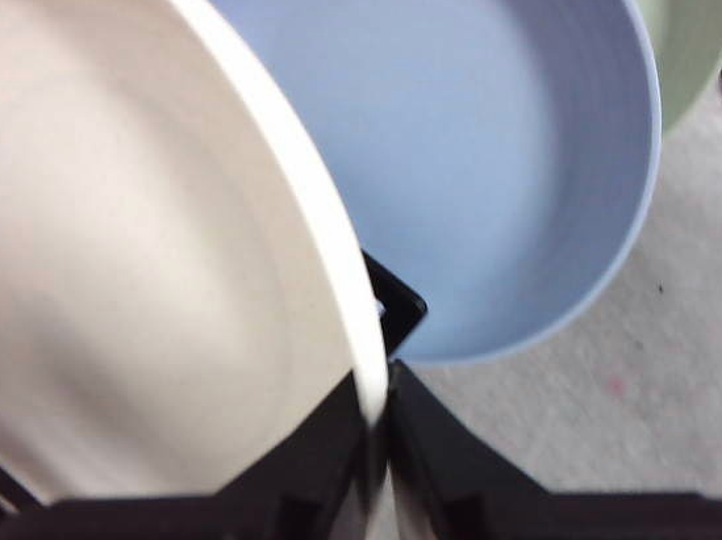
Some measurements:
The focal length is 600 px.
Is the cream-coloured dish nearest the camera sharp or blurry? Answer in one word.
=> Blurry
If I drew a straight line from the plate @ (x=121, y=260) to the point at (x=663, y=402), how long would it be? I need it in m.
=> 0.312 meters
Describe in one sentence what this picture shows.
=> A close-up view from above shows a cream-coloured round dish held near dark gripper fingers, with a blue bowl-like dish, part of a green one and a black object on a pale grey surface.
Depth of the plate @ (x=121, y=260) from the viewer? I need it in m.
=> 0.163 meters
